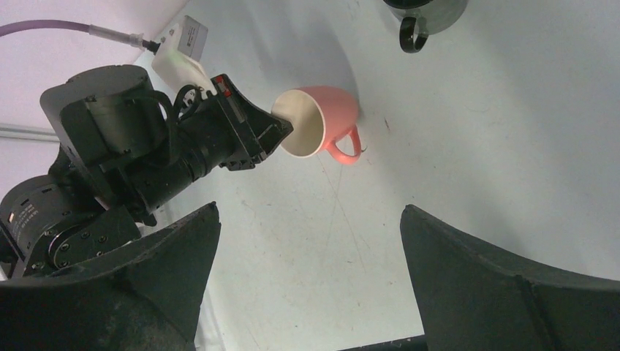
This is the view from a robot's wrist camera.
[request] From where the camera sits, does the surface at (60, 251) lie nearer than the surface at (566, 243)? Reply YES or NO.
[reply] YES.
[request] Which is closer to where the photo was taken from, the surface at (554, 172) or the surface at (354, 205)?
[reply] The surface at (554, 172).
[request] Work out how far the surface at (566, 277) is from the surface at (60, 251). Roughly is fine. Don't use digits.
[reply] Two hundred sixty-eight millimetres.
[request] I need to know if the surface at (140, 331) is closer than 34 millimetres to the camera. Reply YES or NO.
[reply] NO.
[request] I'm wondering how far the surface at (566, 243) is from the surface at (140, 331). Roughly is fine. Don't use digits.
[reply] Three hundred ninety-six millimetres.
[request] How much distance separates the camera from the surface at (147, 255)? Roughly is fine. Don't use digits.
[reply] Eighty-six millimetres.
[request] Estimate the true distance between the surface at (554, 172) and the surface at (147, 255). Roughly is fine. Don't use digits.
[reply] Three hundred eighty-nine millimetres.
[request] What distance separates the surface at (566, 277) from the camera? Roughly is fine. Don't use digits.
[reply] Seventy millimetres.
